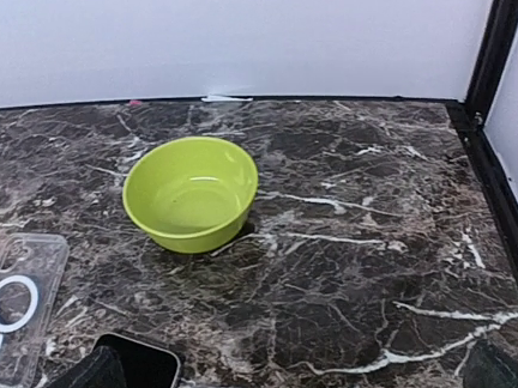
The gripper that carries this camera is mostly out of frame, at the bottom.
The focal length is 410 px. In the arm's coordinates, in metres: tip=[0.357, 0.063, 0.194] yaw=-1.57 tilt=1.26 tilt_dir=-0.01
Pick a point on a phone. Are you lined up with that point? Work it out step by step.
Phone: pixel (152, 369)
Where the gripper would land if lowered straight down: below the image
Gap right in the image ~ -0.097 m
Gap up in the image ~ 0.057 m
Image right, in the arm's axes = (cos(yaw), sin(yaw)) = (cos(-1.57), sin(-1.57)) = (0.001, -1.000)
Image up, in the arm's axes = (-sin(yaw), cos(yaw)) = (1.000, 0.001)
Move = gap right * image right + gap up * image up = -0.097 * (0.001, -1.000) + 0.057 * (1.000, 0.001) = (0.057, 0.097) m
Goal = tip + move = (0.357, 0.063) + (0.057, 0.097) = (0.414, 0.160) m
Distance to move = sqrt(0.057**2 + 0.097**2) = 0.113 m
Lined up (within 0.02 m)? 0.113 >= 0.02, so no
